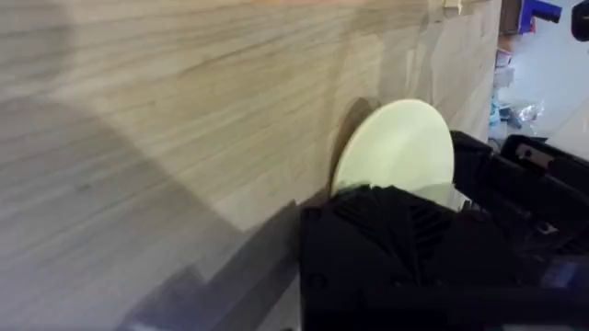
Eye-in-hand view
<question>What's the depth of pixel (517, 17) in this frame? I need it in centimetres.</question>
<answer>195.4</answer>
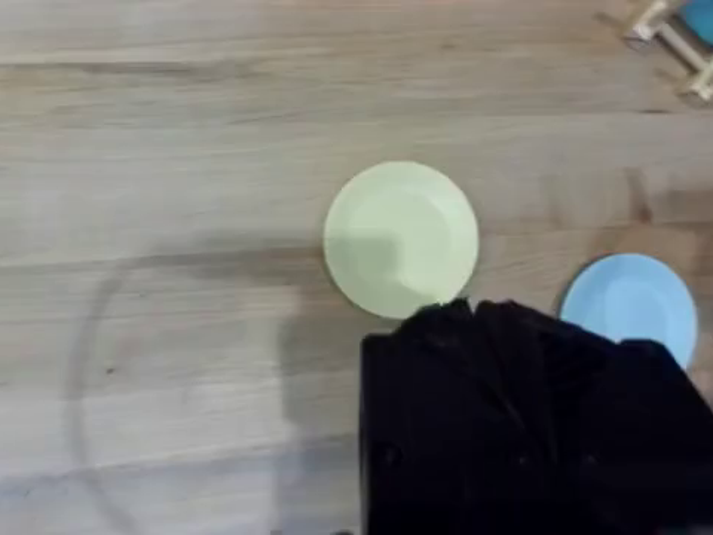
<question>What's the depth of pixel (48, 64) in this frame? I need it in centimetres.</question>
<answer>37.1</answer>
